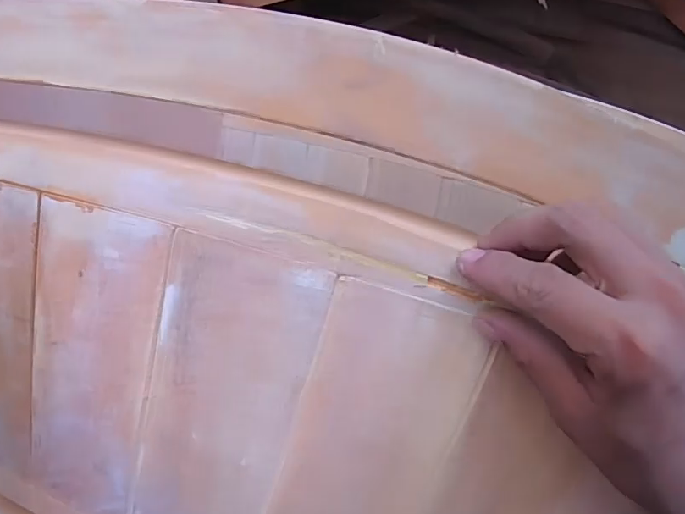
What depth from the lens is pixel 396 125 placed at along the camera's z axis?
205 mm

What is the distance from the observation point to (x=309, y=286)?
22.2 cm

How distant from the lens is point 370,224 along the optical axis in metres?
0.214

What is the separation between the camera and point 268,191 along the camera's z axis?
0.213m

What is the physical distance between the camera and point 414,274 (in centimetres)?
21.8

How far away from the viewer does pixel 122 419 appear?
25.0 centimetres

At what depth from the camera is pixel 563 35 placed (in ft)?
3.420

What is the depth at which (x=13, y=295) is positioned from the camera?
240 millimetres

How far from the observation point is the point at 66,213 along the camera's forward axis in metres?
0.226
